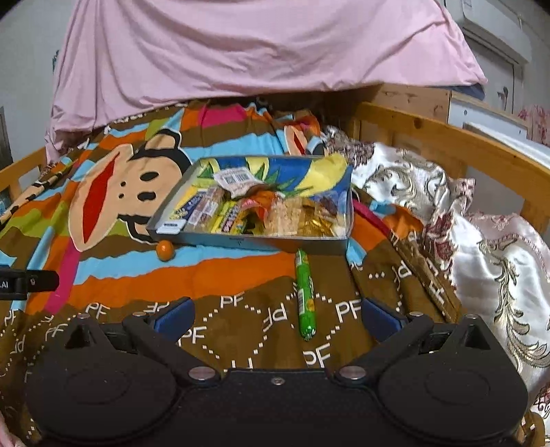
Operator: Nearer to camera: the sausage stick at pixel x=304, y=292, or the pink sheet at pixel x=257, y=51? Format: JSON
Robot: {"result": "sausage stick"}
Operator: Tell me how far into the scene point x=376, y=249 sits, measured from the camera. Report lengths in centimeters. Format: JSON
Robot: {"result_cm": 32.5}
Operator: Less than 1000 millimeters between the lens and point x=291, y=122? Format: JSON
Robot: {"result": true}
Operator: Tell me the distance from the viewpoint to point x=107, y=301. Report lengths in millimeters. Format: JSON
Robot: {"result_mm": 297}
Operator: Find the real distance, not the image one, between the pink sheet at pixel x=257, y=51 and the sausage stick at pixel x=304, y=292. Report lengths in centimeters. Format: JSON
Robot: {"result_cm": 66.8}
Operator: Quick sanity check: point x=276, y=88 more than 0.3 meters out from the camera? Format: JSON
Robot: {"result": true}
